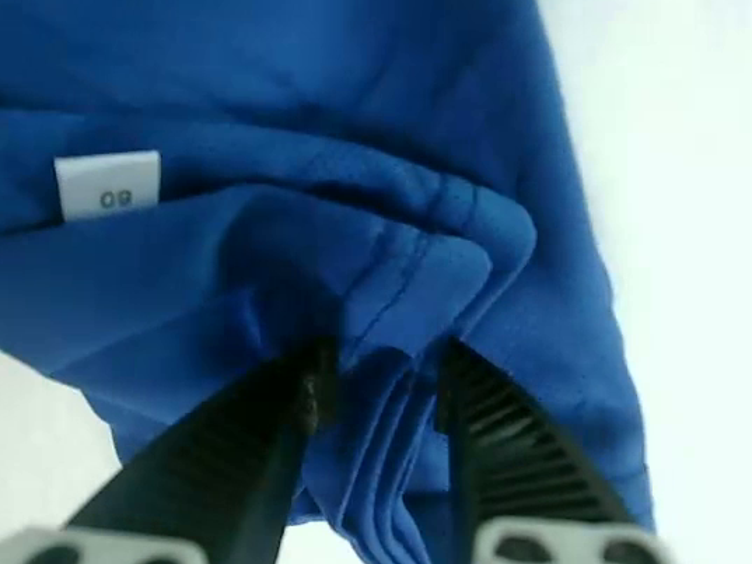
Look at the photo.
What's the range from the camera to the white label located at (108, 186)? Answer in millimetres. 127 millimetres
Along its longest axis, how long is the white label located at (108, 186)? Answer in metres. 0.02 metres
